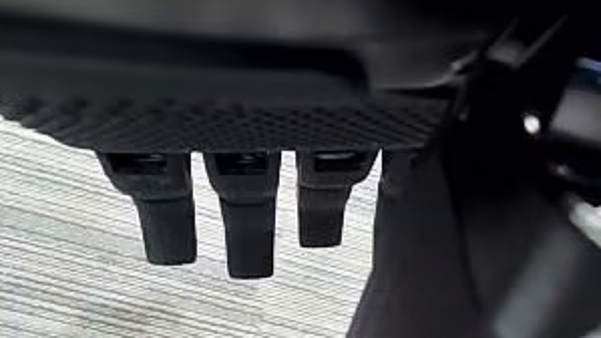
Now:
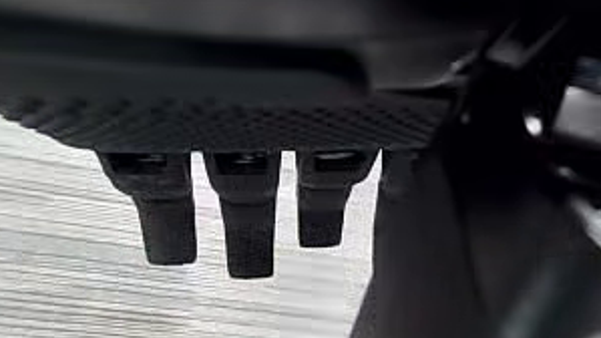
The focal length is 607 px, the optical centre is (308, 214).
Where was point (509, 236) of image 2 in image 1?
on the gripper
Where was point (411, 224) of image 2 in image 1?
on the gripper
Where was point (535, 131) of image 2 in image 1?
on the gripper
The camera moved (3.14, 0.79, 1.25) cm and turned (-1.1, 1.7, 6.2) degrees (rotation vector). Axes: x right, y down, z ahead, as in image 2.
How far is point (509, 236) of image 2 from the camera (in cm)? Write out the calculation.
Match in image 1: it moves with the camera, so can't triangulate
Depth by eye ≈ 6.2 cm
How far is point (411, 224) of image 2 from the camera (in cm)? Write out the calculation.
Match in image 1: it moves with the camera, so can't triangulate
Depth by eye ≈ 7.4 cm
